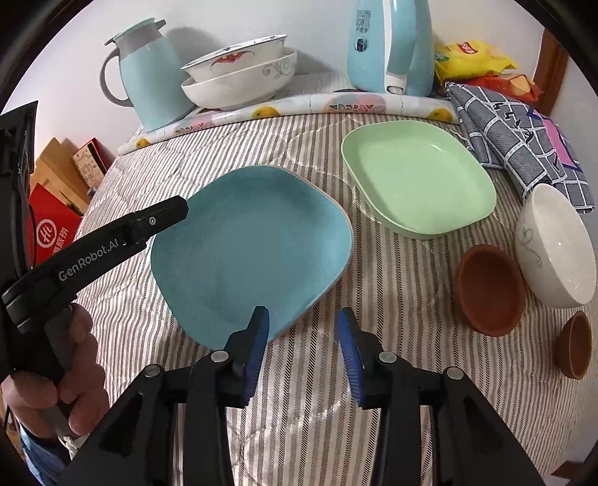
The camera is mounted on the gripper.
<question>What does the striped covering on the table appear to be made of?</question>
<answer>Fabric</answer>
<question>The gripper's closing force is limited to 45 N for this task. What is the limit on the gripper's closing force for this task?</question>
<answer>45 N</answer>
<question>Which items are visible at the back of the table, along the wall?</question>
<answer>A blue-green pitcher, two stacked white bowls, a light blue kettle-like appliance, and yellow and red packets are visible.</answer>
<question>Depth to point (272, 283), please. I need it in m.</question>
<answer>roughly 0.170 m</answer>
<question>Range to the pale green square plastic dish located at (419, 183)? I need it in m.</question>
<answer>roughly 0.203 m</answer>
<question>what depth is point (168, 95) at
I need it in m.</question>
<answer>roughly 0.288 m</answer>
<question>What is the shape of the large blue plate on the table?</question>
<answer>It is a rounded, irregular shape with softly curved corners.</answer>
